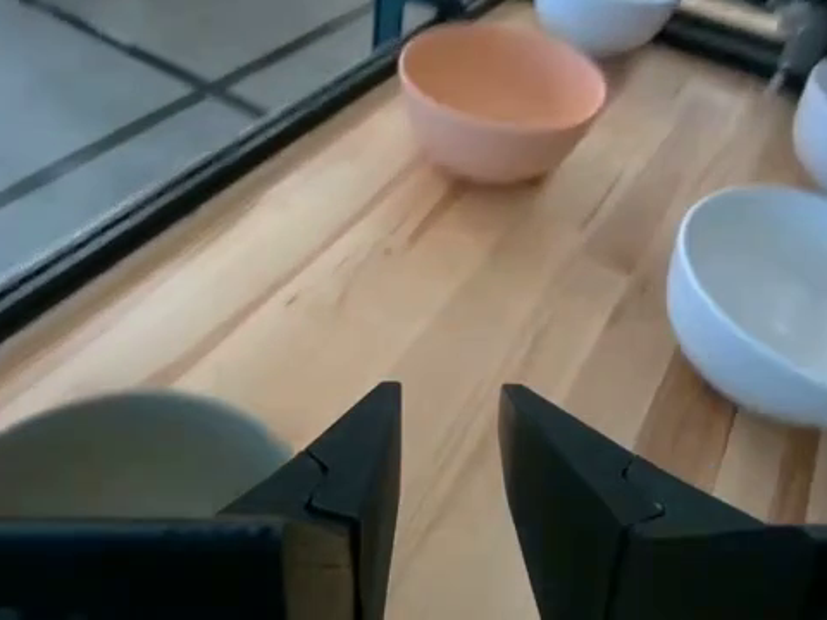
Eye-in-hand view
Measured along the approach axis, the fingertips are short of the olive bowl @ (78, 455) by 93 mm.
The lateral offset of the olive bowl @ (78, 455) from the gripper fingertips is 144 mm to the left.
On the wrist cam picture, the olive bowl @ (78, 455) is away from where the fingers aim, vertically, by 74 mm down.
